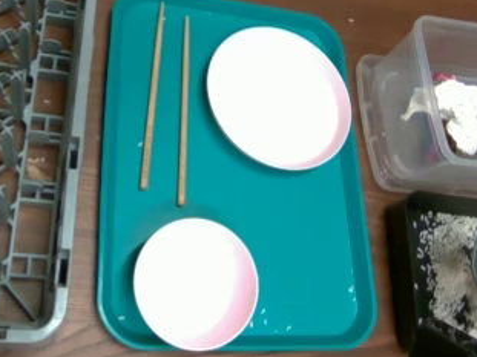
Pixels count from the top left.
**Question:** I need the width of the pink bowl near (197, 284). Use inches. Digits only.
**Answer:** 4.7

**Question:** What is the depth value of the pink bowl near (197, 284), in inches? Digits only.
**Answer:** 18.9

